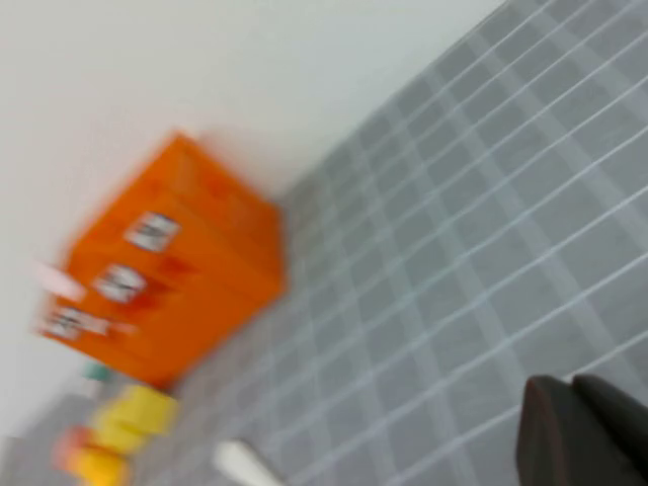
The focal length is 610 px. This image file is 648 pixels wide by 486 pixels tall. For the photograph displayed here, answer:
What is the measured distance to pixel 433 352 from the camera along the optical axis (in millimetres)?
388

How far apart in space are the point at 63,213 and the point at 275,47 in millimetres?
295

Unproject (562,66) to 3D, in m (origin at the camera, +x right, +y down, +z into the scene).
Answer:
(0.178, -0.141, 0.459)

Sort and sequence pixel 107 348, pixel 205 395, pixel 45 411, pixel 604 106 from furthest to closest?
pixel 45 411 > pixel 107 348 > pixel 205 395 > pixel 604 106

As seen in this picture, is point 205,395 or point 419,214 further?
point 205,395

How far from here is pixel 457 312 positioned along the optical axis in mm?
392

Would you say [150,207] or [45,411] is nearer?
[150,207]

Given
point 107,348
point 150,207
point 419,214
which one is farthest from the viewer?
point 150,207

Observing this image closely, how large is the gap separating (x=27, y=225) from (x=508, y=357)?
1.772ft

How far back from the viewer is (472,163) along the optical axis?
463 mm

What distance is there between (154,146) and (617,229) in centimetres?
44.2

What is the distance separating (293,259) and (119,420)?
22.5 centimetres

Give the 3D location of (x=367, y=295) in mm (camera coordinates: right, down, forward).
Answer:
(34, 29, 461)

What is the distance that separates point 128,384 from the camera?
65.2cm

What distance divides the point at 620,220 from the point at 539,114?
0.412 ft

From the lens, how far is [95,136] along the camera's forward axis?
0.612 metres

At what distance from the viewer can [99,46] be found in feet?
1.827

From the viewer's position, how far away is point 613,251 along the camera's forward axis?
0.342 m

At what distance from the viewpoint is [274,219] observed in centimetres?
61.0

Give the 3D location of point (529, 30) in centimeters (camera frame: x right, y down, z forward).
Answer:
(17.1, -18.6, 51.1)

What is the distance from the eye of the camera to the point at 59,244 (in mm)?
689

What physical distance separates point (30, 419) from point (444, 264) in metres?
0.615

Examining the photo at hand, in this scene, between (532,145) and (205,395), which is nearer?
(532,145)
